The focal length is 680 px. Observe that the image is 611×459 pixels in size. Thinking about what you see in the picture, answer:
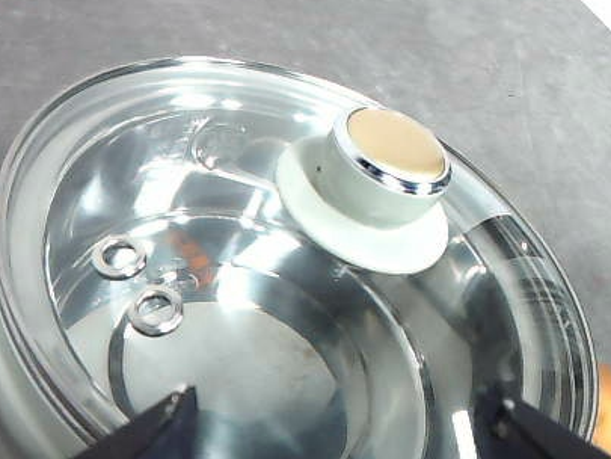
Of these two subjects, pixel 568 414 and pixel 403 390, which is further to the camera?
pixel 403 390

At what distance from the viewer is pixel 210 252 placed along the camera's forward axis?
345 millimetres

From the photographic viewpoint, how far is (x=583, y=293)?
22.15 inches

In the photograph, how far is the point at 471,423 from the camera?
11.92 inches

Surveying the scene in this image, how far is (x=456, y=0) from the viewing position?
2.834ft

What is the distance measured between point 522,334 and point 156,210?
17.3 cm

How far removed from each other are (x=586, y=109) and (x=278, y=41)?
1.299 feet

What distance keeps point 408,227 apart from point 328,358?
159 millimetres

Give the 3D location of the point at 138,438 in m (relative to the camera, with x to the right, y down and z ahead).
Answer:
(-0.026, 0.032, 0.105)

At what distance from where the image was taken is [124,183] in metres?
0.296

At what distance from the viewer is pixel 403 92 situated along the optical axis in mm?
665

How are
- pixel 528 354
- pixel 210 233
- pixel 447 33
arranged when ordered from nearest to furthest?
pixel 528 354 < pixel 210 233 < pixel 447 33

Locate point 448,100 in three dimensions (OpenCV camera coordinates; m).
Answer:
(0.144, -0.130, 0.691)

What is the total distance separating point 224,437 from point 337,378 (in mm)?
74

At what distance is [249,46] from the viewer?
0.613 m

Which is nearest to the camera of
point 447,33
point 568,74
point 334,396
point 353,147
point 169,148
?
point 353,147

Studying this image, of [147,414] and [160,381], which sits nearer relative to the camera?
[147,414]

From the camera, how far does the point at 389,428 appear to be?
1.109ft

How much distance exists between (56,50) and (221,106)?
244mm

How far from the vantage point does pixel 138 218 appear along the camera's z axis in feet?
0.997

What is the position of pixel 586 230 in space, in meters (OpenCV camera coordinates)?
(0.262, 0.001, 0.630)

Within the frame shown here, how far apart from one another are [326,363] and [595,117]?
1.874 ft

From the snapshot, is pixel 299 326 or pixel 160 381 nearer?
pixel 160 381
